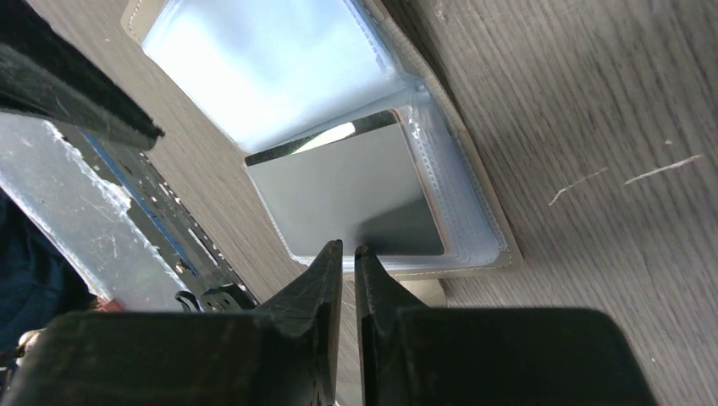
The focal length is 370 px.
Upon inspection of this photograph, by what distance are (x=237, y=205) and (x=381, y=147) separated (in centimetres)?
13.6

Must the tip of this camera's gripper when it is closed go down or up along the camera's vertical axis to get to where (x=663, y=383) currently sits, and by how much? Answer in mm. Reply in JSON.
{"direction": "down", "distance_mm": 46}

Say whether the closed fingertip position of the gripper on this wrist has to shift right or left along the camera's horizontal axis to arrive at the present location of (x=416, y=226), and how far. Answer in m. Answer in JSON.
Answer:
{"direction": "right", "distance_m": 0.025}

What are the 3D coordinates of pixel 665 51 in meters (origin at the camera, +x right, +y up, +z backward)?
(0.072, 0.036, -0.084)

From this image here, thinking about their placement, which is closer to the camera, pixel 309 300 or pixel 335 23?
pixel 309 300

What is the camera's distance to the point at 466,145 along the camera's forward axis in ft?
0.405

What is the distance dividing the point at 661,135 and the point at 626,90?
0.050 ft

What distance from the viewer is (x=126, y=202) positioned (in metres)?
0.328

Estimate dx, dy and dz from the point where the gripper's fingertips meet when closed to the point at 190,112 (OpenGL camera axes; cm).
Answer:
(-8.9, 7.1, -5.4)

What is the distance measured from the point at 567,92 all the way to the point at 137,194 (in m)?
0.324

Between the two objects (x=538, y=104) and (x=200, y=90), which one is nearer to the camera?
(x=538, y=104)

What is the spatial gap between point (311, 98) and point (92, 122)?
67 mm

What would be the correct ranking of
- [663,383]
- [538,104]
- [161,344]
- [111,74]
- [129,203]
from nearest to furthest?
[161,344]
[538,104]
[663,383]
[111,74]
[129,203]

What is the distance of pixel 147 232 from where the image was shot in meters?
0.337

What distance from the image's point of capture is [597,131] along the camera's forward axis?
101mm

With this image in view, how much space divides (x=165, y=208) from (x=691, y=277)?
315 mm

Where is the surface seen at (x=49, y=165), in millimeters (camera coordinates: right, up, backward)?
(-334, 46, -396)

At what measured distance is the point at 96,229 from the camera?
0.435m

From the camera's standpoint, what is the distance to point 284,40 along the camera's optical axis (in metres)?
0.120

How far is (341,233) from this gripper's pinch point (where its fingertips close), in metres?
0.009

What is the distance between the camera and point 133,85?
221 millimetres

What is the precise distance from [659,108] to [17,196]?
79.4 cm

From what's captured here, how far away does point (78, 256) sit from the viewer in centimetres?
58.1

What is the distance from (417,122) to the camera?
0.386 feet

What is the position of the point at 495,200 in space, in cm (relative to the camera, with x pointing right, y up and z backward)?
(5.0, 0.2, -12.9)

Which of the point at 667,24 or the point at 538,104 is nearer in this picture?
the point at 667,24

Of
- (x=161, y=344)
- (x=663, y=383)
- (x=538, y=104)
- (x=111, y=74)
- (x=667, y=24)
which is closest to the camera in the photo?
(x=161, y=344)
